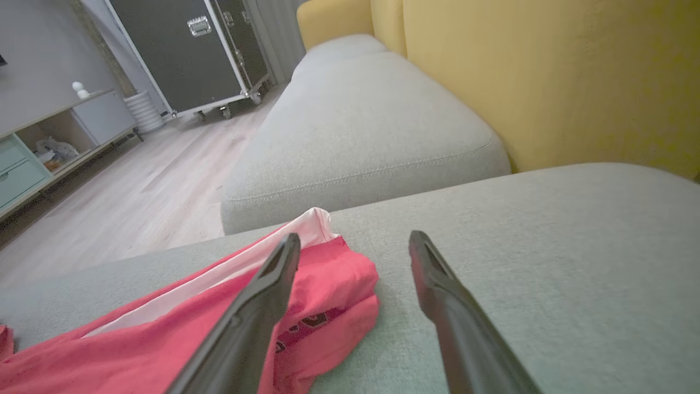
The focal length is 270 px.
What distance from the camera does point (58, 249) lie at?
1.248 m

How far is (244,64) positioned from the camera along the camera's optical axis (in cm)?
227.4

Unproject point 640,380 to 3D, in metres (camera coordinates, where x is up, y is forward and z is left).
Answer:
(-0.088, 0.138, -0.158)

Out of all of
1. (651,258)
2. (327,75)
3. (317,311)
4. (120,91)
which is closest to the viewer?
(317,311)

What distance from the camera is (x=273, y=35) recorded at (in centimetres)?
290.2

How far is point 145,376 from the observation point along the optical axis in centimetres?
16.4

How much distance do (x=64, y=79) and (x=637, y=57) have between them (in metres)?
3.472

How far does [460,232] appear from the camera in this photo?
0.254 metres

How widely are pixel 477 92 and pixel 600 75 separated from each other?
272 mm

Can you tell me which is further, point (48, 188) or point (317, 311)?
point (48, 188)

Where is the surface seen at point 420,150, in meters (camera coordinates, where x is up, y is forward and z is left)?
(0.118, 0.465, -0.120)

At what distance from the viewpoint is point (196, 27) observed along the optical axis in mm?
1930

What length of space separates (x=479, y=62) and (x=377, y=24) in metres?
1.661

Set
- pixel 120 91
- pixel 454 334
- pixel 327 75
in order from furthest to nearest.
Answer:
1. pixel 120 91
2. pixel 327 75
3. pixel 454 334

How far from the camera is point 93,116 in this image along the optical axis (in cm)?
201.5

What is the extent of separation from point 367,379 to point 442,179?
1.203ft

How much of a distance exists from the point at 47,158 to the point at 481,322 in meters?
2.837

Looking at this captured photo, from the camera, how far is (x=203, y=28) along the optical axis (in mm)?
1940

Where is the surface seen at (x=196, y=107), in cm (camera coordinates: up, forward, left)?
(95.7, 227.9, 131.5)

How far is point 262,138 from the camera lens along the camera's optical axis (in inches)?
25.85

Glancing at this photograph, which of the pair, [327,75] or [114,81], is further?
[114,81]

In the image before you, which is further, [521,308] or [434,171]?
[434,171]

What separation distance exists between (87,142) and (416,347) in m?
2.844
